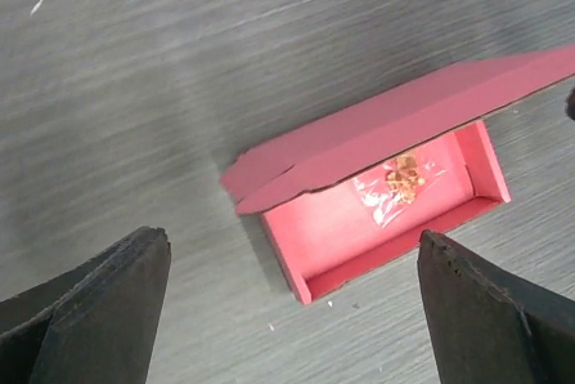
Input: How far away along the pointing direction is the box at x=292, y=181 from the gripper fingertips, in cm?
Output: 2.2
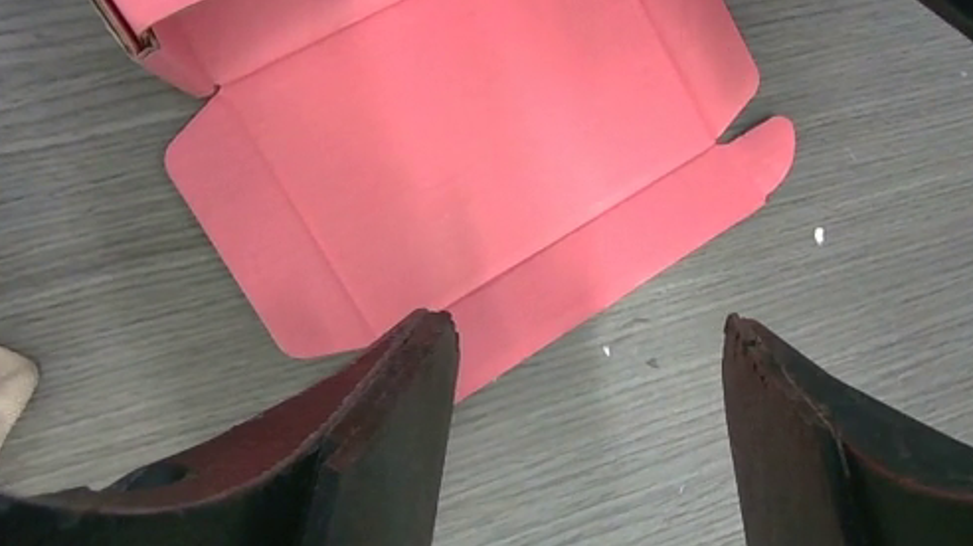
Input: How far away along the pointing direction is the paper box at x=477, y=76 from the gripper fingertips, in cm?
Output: 9.4
